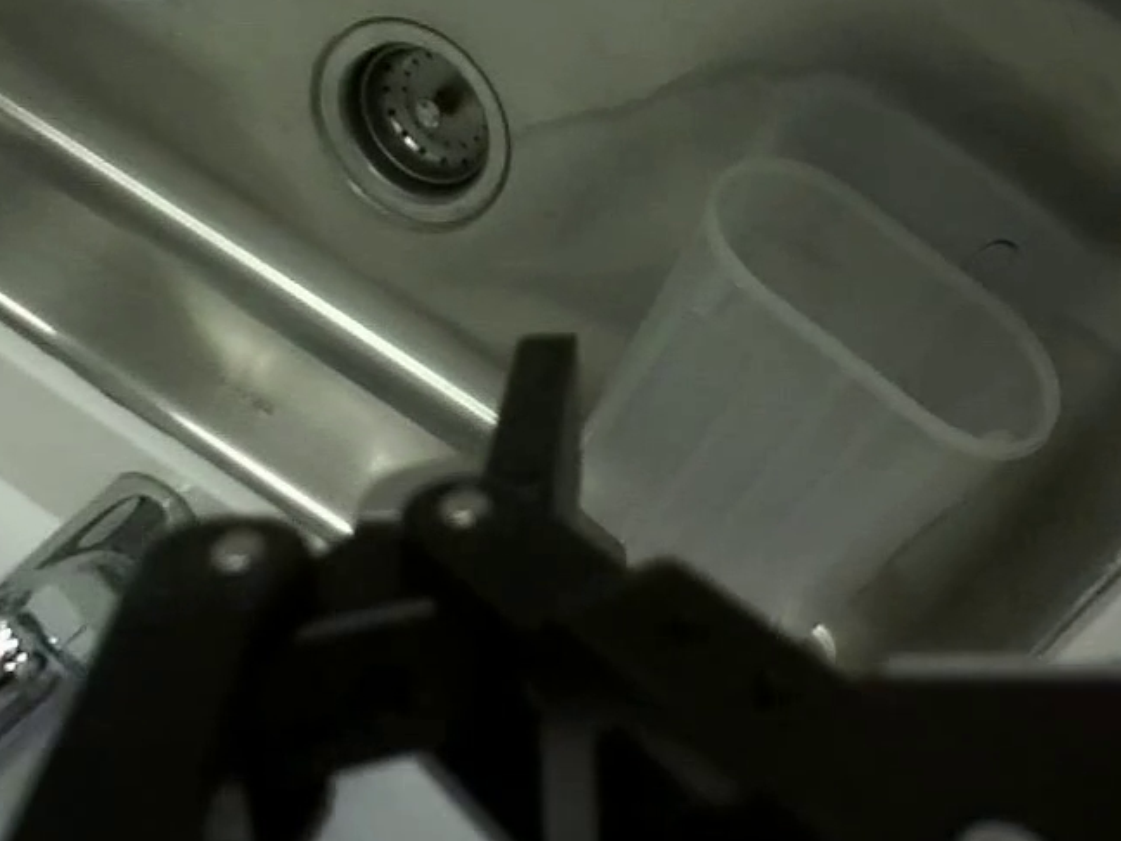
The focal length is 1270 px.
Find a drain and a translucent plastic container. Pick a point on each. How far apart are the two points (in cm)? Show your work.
Drain: pixel (410, 111), depth ≈ 65.1 cm
Translucent plastic container: pixel (832, 385), depth ≈ 52.7 cm
Offset in the image plane ≈ 23.8 cm
Depth offset = 65.1 − 52.7 = 12.4 cm
Straight-line distance = √(offset in the image plane² + depth offset²) = √(23.8² + 12.4²) = 26.8 cm
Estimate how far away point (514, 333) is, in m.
0.697
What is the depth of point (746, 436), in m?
0.567
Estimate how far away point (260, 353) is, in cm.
71.9
